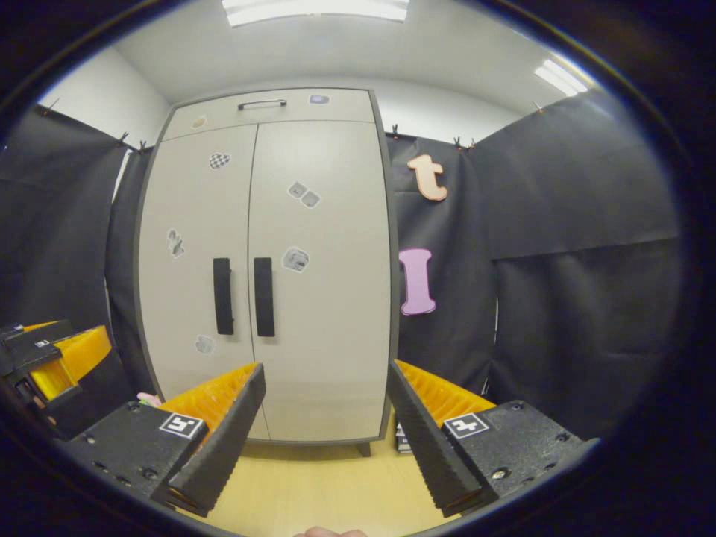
**If I'm looking through this camera, how far away is point <526, 311>?
(1) 84.2 centimeters (2) 163.4 centimeters**
1

**how much further is point <499, 380> than point <371, 236> from the cam
(1) 51.4 centimeters (2) 28.5 centimeters**
1

**I'm wondering how far point <499, 380> is from point <385, 284>.
(1) 105.2 centimeters (2) 206.5 centimeters**
1

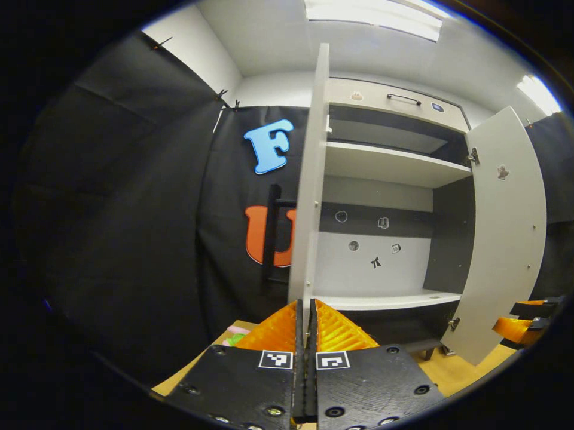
**If I'm looking through this camera, how far away is point <354, 211>?
(1) 136.0 centimeters (2) 291.9 centimeters (3) 63.3 centimeters**
3

**how much further is point <446, 220> than point <442, 313> from the cam
(1) 5.3 centimeters (2) 9.9 centimeters (3) 2.8 centimeters**
2

**I'm wondering how far point <442, 313> is from point <230, 170>.
(1) 156.2 centimeters (2) 106.8 centimeters**
2

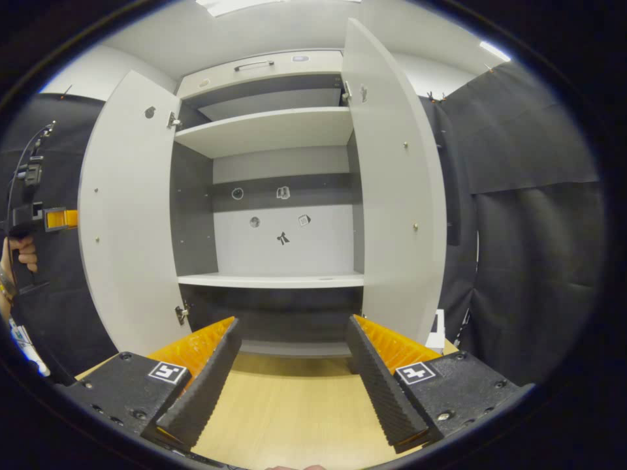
**If I'm looking through this camera, how far away is point <266, 230>?
(1) 42.2 centimeters (2) 71.8 centimeters**
2

**I'm wondering how far point <298, 83> is from point <445, 247>.
(1) 29.3 centimeters (2) 59.2 centimeters**
2

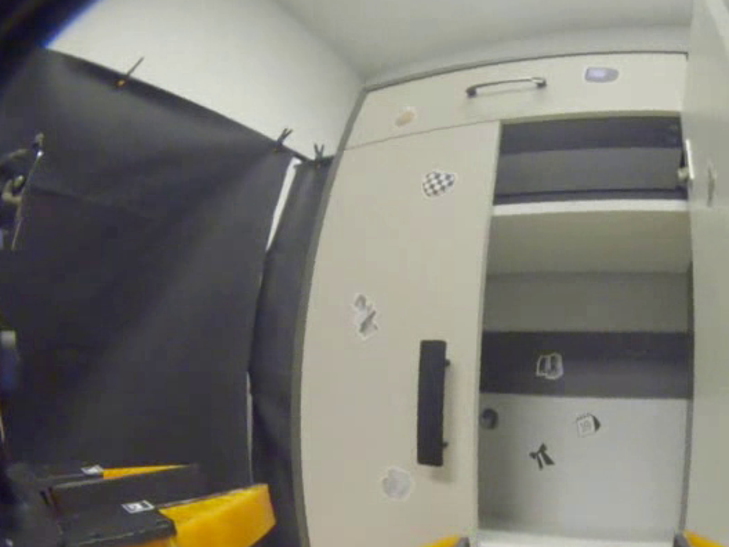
**If I'm looking through this camera, how far away is point <231, 361>?
(1) 256.8 centimeters (2) 119.5 centimeters**
2

**I'm wondering how far point <257, 286> is from point <231, 361>.
(1) 25.7 centimeters (2) 16.7 centimeters**
1

